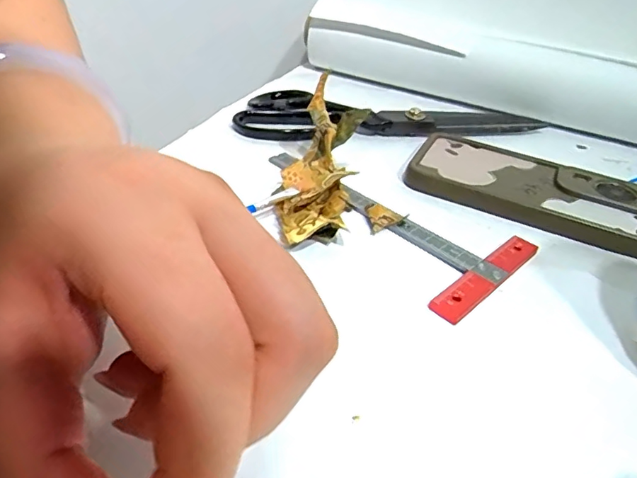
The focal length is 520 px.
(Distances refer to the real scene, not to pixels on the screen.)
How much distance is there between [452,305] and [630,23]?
0.236 meters

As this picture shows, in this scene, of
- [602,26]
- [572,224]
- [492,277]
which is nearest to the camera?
[492,277]

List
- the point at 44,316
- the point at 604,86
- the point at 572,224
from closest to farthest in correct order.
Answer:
1. the point at 44,316
2. the point at 572,224
3. the point at 604,86

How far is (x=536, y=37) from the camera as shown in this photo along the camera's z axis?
0.414m

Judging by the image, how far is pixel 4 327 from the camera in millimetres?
124

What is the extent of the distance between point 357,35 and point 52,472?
428 mm

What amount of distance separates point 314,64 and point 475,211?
26.3cm

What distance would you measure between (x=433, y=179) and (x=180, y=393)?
259 millimetres

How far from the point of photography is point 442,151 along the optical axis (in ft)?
1.198

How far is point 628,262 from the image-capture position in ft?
0.957

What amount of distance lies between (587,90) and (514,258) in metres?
0.295

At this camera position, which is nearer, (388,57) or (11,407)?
(11,407)

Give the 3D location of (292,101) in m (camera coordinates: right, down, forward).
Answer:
(-0.020, -0.108, 0.406)

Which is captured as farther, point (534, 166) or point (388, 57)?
point (388, 57)

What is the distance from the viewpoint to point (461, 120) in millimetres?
405

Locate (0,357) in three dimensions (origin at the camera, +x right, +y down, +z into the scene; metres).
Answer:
(-0.074, 0.028, 0.124)

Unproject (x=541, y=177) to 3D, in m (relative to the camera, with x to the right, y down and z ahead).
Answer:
(0.151, -0.042, 0.348)

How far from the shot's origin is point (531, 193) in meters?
0.326

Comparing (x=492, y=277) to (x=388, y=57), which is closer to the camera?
(x=492, y=277)

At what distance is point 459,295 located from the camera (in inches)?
9.68

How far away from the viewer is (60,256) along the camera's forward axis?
113 mm

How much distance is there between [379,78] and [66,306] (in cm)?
41.6

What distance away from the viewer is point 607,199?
32.9 centimetres
